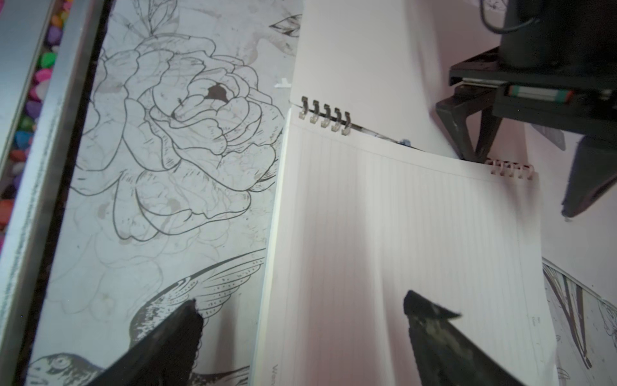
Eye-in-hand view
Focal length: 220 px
Prompt: quick q: the spot at pixel (219, 140) farther from cam than the spot at pixel (384, 152)? (yes/no)
Response: no

Prompt: what's the gap in depth from the spot at pixel (389, 132) to the spot at pixel (396, 31)
Response: Just about 39 mm.

Prompt: Straight-line distance, the spot at pixel (384, 152) to the spot at pixel (87, 345)?
Response: It's about 225 mm.

Prompt: Give the 3D distance separating the spot at pixel (396, 31) and the spot at pixel (219, 140).
Response: Approximately 229 mm.

Prompt: From the camera's point of view, is the spot at pixel (87, 345) more than 50 mm away? (yes/no)
Response: yes

Prompt: Where along the depth axis is the spot at pixel (306, 238), counting from the camera?
Response: It's about 154 mm away.

Prompt: camera to the spot at pixel (247, 252) distance pls
Response: 140 mm from the camera.

